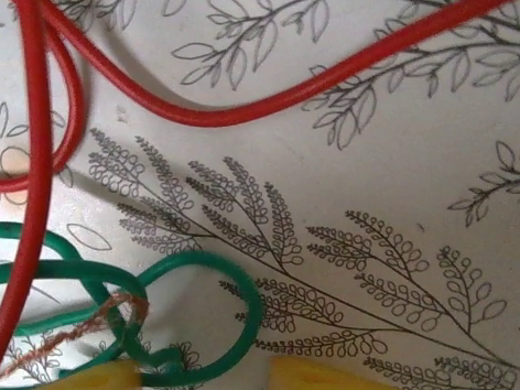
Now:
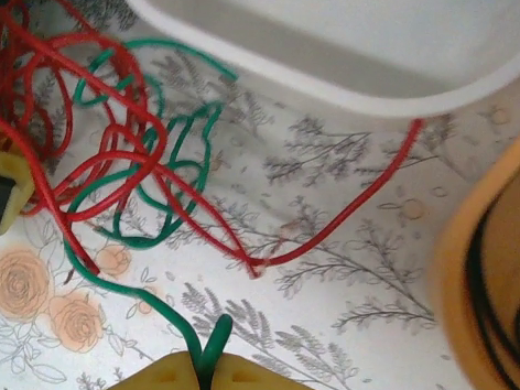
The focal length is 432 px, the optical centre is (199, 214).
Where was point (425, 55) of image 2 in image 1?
out of view
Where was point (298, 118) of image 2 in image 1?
out of view
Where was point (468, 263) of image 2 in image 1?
out of view
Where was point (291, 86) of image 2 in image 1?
out of view
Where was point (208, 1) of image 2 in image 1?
out of view
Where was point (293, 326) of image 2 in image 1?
[350, 212]
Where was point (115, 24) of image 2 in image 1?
out of view
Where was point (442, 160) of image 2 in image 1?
out of view
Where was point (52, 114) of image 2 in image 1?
out of view
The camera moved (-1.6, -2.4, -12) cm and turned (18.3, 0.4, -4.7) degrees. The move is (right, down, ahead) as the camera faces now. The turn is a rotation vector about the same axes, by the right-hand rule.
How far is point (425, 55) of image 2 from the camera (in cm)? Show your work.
In image 1: out of view, so can't triangulate
Depth ≈ 19.3 cm
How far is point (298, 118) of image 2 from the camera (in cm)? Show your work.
In image 1: out of view, so can't triangulate
Depth ≈ 20.6 cm
